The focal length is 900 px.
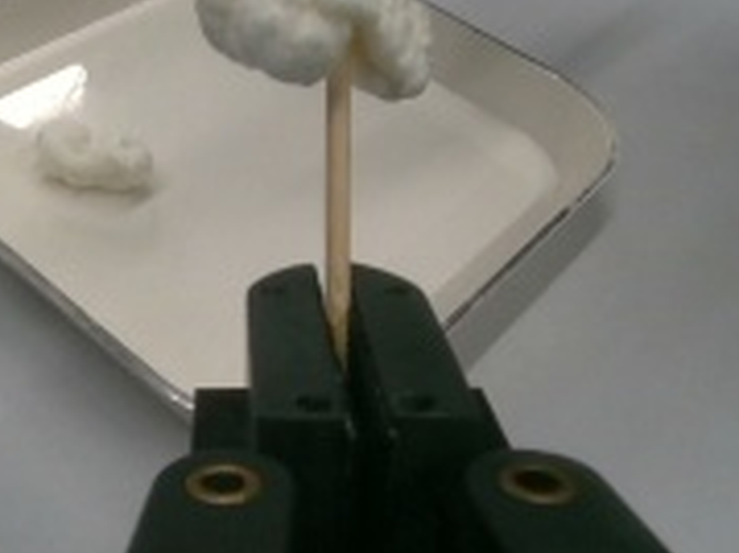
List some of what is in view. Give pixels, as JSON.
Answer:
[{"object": "wooden skewer", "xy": [340, 105]}]

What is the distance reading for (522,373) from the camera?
20.4 centimetres

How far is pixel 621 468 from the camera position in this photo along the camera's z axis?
7.58 inches

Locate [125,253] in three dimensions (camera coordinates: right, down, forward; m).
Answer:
(-0.056, -0.005, 0.198)

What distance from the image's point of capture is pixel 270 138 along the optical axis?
237 mm

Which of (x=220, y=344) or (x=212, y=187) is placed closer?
(x=220, y=344)

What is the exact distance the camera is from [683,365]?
0.711ft

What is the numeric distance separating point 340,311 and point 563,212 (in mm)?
130

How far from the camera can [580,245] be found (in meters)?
0.238

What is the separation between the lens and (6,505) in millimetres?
154

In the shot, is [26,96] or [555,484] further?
[26,96]

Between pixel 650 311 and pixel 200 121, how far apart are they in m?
0.122

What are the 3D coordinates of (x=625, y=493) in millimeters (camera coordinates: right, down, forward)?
(50, 44, 189)

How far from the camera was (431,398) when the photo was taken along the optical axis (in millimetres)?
79

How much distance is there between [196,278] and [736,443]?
0.122 m

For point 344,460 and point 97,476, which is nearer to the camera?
point 344,460

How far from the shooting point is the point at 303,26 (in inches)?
3.00

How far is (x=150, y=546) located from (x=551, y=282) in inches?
6.93
